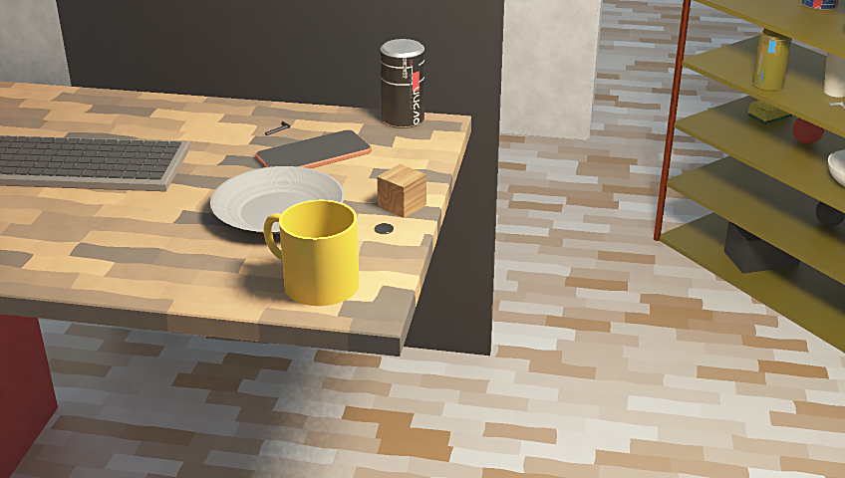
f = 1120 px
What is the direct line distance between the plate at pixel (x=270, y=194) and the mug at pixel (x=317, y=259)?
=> around 0.28 m
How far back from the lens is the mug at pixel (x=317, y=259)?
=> around 1.27 m
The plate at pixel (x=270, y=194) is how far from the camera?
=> around 1.52 m
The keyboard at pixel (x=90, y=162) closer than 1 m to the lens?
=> no
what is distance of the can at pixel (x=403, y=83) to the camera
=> around 1.66 m
